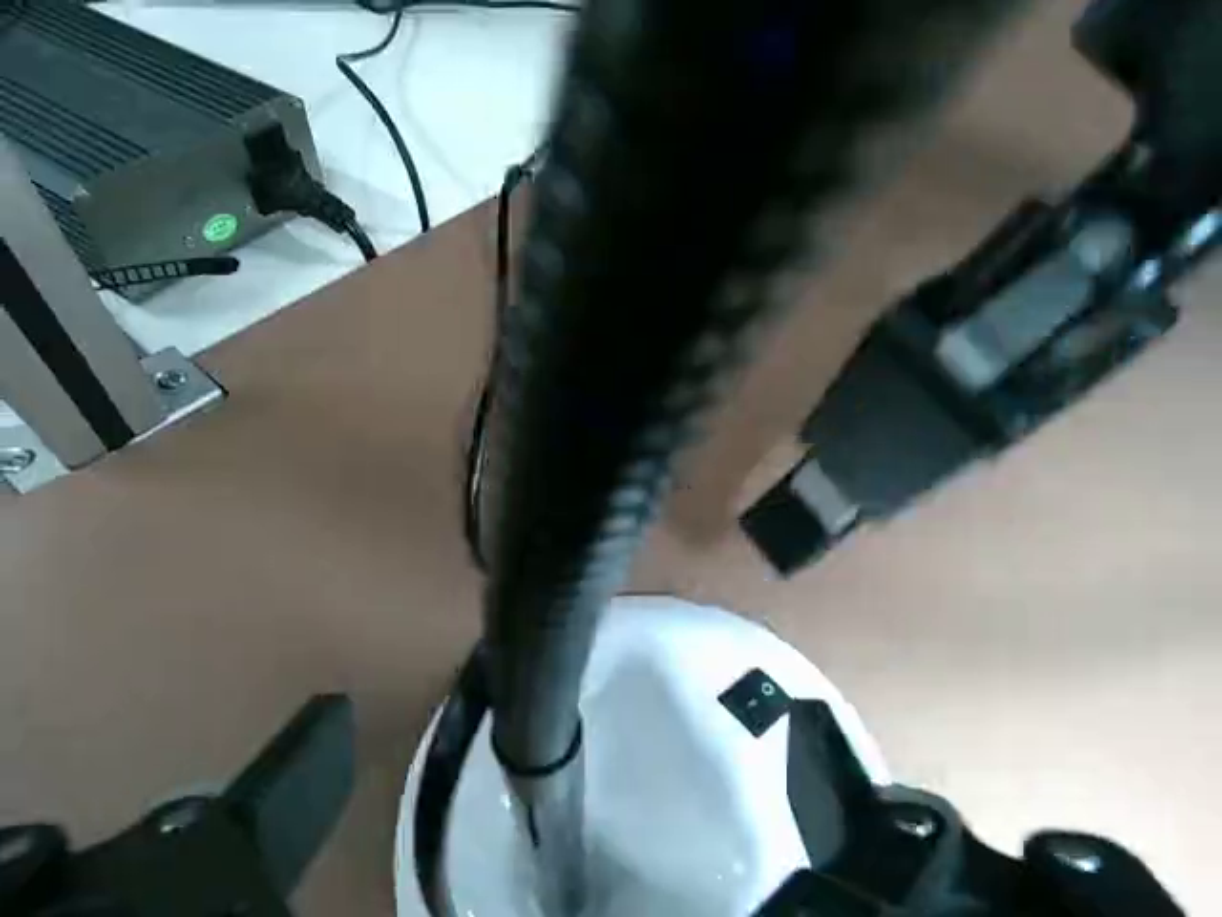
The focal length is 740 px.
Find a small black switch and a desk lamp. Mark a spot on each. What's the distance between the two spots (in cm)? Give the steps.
Small black switch: pixel (753, 703), depth ≈ 22.1 cm
Desk lamp: pixel (707, 822), depth ≈ 20.2 cm
Difference across the image ≈ 3.1 cm
Depth difference = 22.1 − 20.2 = 1.9 cm
Distance = √(difference across the image² + depth difference²) = √(3.1² + 1.9²) = 3.6 cm
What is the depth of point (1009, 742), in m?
0.234
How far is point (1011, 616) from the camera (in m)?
0.264
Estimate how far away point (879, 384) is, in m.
0.173
